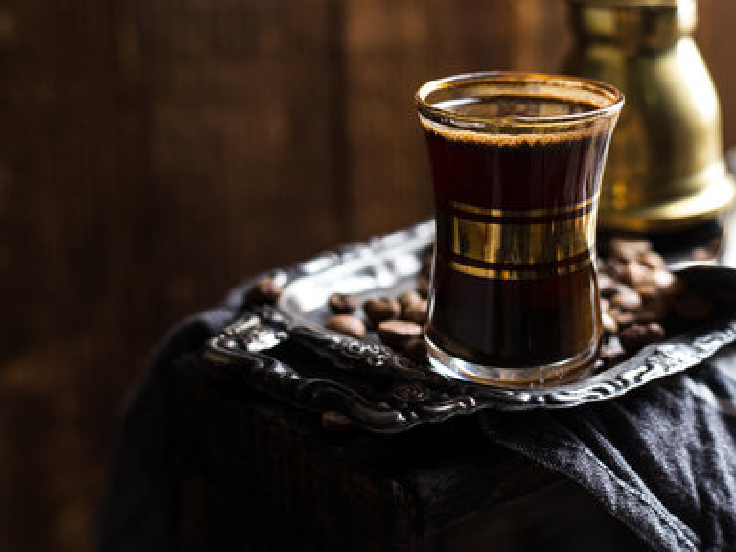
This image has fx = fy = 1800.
Could you tell me how long the dark coffee in glass is in the real world (inches)?
3.1 inches
So which is further, the dark coffee in glass or the brass coffee pot located at (656, 98)?
The brass coffee pot
how long is the glass rim
Answer in inches.
2.1 inches
What's the straight distance from the glass base located at (512, 374) over to the ornate silver tray located at (418, 388) (inches)?
1.0 inches
Range to the glass rim (inches)?
19.3 inches
The glass base length (inches)?
1.6 inches
